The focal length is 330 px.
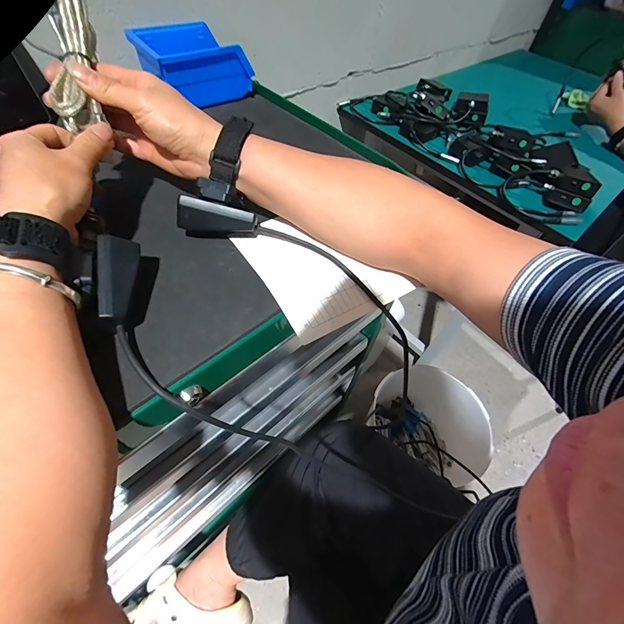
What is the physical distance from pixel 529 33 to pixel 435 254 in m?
1.604

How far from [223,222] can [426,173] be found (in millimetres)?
615

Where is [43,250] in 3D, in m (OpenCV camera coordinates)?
(-0.163, -0.037, 0.198)

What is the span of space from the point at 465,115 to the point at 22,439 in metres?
0.988

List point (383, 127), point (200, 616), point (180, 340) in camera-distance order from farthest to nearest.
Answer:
point (383, 127), point (200, 616), point (180, 340)

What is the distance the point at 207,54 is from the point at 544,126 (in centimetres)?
86.2

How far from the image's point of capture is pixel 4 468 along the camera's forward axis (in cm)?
14.5

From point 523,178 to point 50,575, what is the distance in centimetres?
83.4

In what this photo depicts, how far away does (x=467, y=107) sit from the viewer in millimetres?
795

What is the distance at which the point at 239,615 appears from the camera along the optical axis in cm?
54.3

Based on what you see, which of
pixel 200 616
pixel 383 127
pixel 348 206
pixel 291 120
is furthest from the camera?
pixel 383 127

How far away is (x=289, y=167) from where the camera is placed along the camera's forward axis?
0.289 m

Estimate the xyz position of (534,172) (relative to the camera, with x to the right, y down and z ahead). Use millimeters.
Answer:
(439, -275, 644)

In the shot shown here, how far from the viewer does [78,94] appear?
27.5cm

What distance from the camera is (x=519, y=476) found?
103.6 cm

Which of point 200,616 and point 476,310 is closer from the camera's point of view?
point 476,310

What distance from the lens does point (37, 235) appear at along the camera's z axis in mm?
199

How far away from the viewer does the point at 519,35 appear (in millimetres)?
1238

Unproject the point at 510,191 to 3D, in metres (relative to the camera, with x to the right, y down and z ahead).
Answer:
(0.396, -0.241, 0.651)

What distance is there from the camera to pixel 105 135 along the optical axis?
280 mm

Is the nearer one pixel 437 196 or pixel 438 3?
pixel 437 196

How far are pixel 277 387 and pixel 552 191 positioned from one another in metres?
0.634

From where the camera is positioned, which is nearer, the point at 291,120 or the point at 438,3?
the point at 291,120
